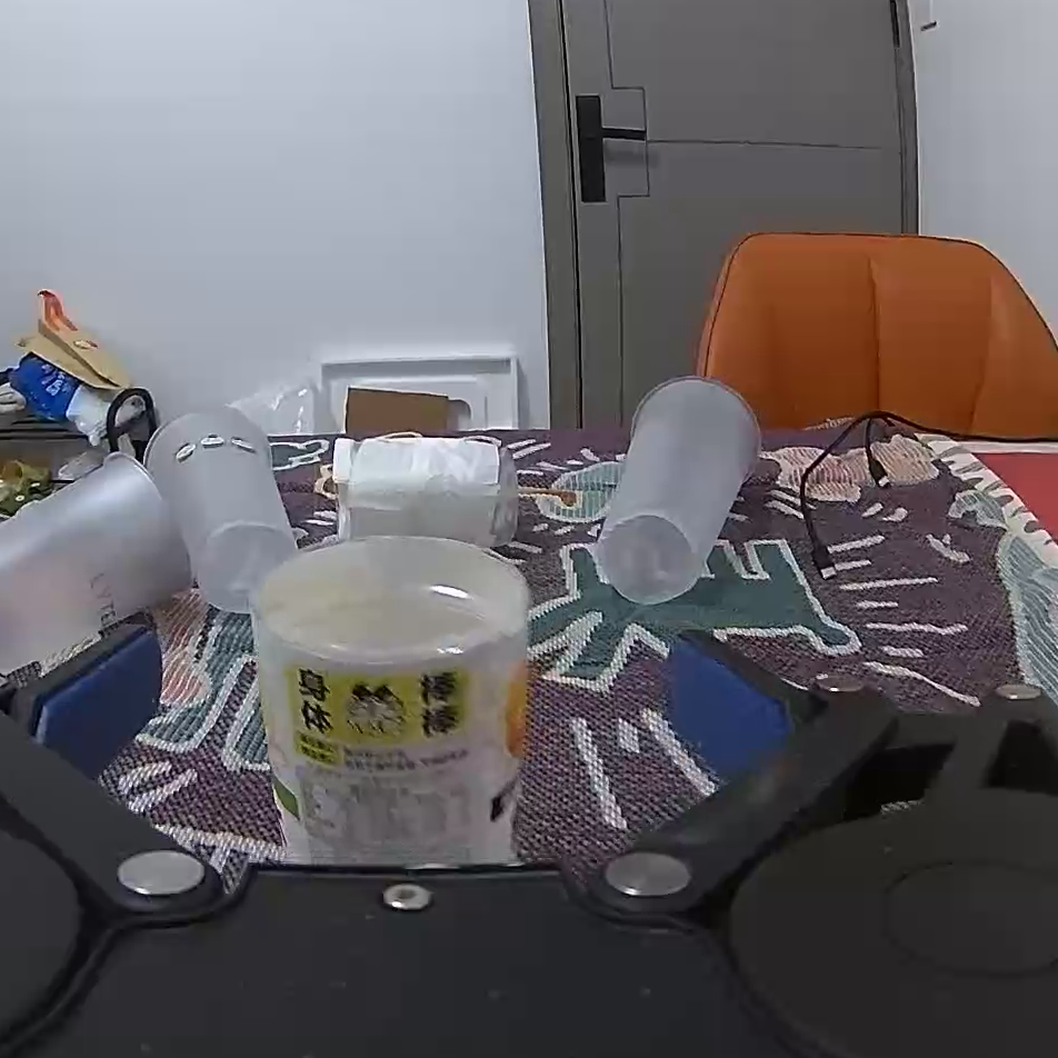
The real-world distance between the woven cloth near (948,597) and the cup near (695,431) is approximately 17.5 cm.
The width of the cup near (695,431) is 6.4 cm.
